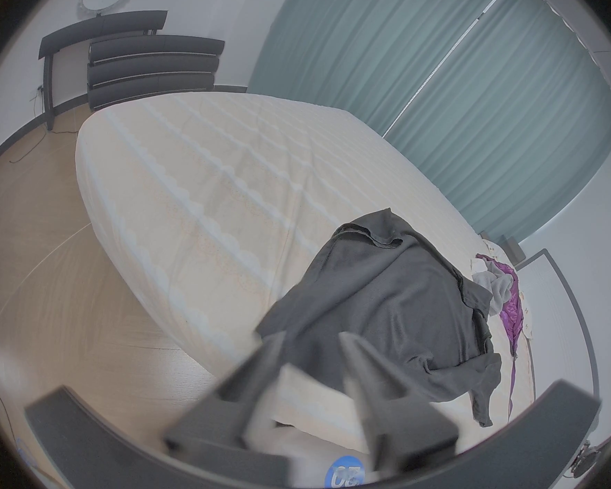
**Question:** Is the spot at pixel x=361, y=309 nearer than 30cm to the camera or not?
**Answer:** Yes.

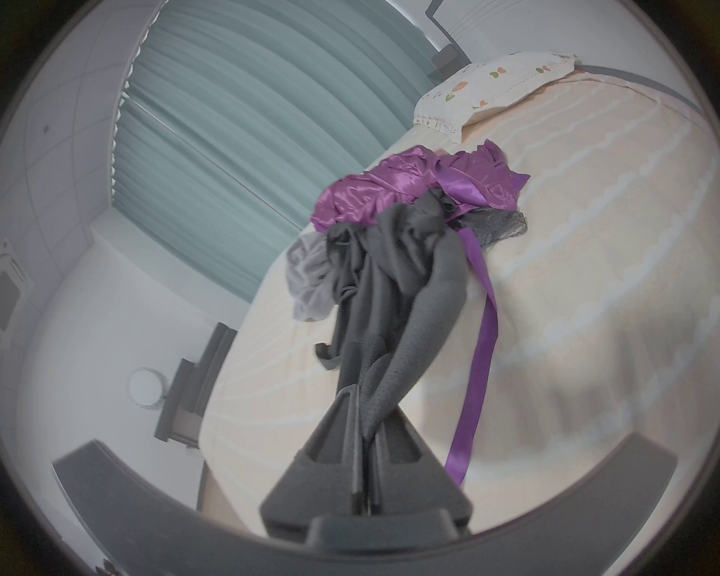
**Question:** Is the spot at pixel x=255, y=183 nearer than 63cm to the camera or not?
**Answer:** No.

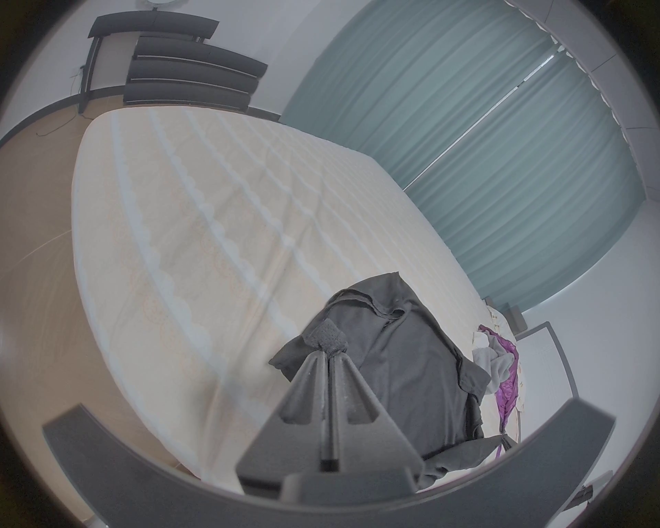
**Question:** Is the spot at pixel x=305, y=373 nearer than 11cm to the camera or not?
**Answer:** Yes.

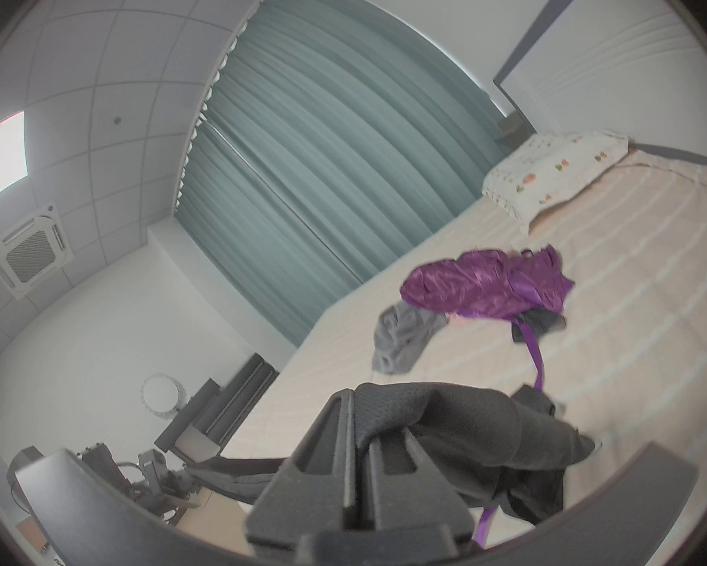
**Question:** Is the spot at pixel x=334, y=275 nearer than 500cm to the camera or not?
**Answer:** Yes.

